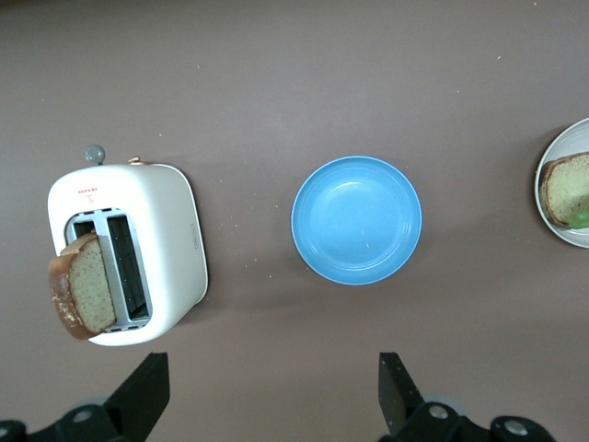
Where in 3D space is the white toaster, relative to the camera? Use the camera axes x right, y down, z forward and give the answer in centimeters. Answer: -16.7, -1.6, 46.4
